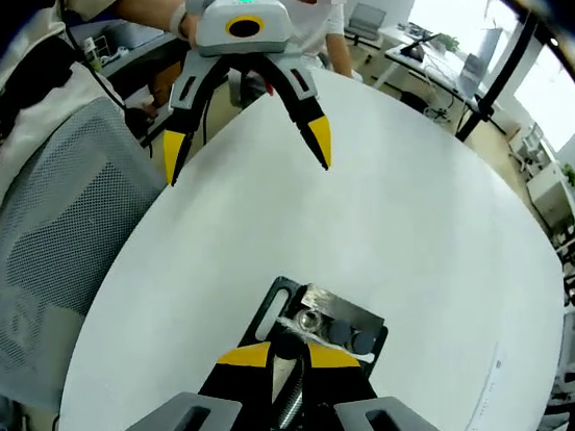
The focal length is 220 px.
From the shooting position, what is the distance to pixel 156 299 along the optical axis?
19.5 cm

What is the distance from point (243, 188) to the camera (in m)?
0.270

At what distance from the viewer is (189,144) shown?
178 millimetres

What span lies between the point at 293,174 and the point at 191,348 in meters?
0.240

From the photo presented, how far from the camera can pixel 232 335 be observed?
189mm

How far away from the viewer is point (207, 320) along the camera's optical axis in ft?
0.632

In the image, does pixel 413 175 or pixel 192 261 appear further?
pixel 413 175

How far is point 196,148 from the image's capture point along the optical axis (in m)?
1.247

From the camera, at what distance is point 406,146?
357mm

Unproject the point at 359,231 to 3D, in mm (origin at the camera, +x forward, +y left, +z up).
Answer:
(258, -88, -19)

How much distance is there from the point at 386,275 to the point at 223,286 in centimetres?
18.6

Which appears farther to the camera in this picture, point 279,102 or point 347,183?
point 279,102

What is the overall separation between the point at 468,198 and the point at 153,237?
52.4 cm

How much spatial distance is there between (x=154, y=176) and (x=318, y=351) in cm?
27.9

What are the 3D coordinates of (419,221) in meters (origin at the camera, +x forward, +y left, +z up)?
(0.278, -0.190, -0.004)

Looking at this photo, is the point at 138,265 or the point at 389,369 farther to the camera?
the point at 138,265

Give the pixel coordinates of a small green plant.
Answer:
(572,172)

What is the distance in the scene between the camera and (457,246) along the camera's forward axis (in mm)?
268
